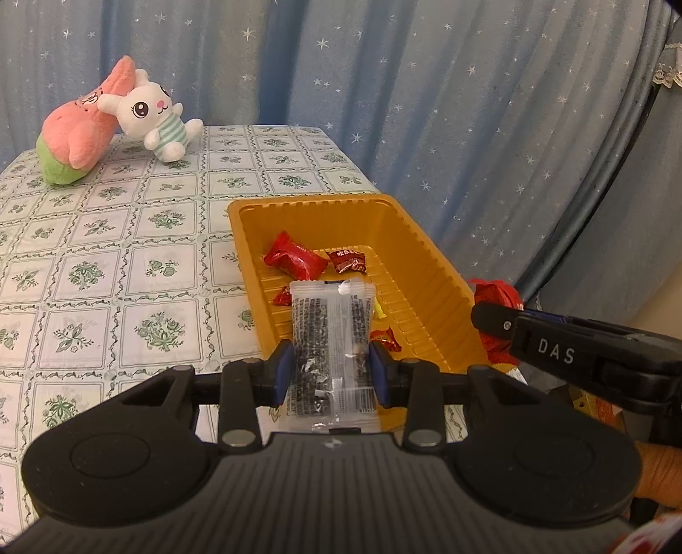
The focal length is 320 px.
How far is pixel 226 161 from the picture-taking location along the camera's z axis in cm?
52.2

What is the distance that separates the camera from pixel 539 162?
0.883 metres

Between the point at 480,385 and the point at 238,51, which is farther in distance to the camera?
the point at 238,51

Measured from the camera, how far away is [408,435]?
62 millimetres

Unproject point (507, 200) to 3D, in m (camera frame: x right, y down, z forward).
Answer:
(0.628, -0.250, 1.009)

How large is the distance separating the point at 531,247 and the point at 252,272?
1.135 meters

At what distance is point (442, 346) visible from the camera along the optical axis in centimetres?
31.9

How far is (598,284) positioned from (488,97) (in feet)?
2.318

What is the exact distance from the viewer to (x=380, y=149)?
848mm

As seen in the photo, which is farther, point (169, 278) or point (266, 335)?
point (169, 278)

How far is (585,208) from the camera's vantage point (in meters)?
0.849

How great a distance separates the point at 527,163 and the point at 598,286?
0.489m

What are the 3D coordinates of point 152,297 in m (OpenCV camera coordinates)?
(-0.187, 0.029, 0.296)

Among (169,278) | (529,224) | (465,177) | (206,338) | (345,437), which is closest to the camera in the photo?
(345,437)

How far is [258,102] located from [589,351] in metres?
0.755

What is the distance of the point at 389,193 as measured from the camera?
935 millimetres

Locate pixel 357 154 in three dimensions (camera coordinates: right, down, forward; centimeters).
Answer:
(7.2, -33.0, 87.7)

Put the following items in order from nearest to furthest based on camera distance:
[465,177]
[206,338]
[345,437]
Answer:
[345,437] → [206,338] → [465,177]

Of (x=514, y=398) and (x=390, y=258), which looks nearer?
(x=514, y=398)

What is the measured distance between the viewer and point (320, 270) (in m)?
0.357

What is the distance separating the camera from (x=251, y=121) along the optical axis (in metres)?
0.679

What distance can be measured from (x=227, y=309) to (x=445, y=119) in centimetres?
74.9

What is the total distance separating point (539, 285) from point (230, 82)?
1.259 m
